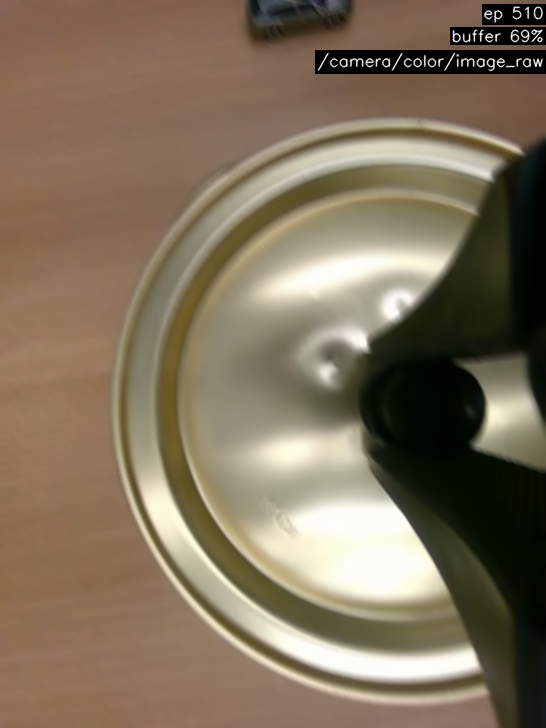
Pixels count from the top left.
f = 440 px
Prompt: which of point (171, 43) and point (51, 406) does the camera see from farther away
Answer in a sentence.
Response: For point (171, 43) versus point (51, 406), the deeper object is point (171, 43).

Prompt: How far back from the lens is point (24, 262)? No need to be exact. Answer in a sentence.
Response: The picture puts point (24, 262) at a depth of 276 mm.

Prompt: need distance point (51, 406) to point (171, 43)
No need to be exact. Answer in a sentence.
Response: The actual distance between point (51, 406) and point (171, 43) is close to 252 mm.

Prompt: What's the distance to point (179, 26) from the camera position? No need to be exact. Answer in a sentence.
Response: In camera coordinates, point (179, 26) has a depth of 299 mm.

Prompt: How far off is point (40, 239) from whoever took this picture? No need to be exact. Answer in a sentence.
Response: Point (40, 239) sits 278 mm from the camera.

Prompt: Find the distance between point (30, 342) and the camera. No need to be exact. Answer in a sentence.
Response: The range from the camera to point (30, 342) is 265 mm.

